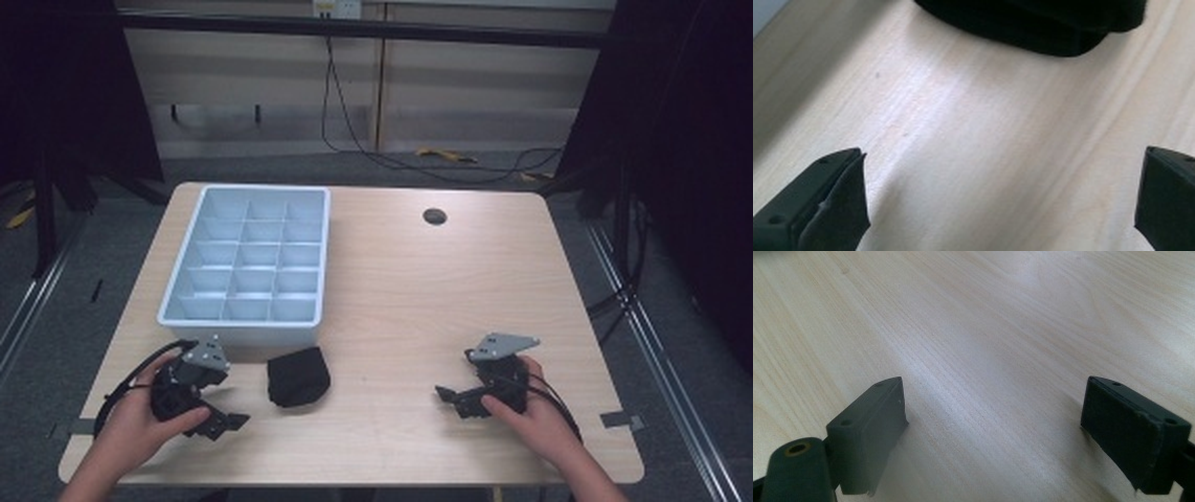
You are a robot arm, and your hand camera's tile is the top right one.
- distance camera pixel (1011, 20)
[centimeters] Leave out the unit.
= 12.9
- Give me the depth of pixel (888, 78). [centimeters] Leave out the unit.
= 13.2
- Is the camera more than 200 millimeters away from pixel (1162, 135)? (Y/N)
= N.
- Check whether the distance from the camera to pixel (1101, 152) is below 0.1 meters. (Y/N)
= N.
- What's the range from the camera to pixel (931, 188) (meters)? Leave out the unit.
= 0.123
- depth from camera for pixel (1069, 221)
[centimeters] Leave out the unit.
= 12.4
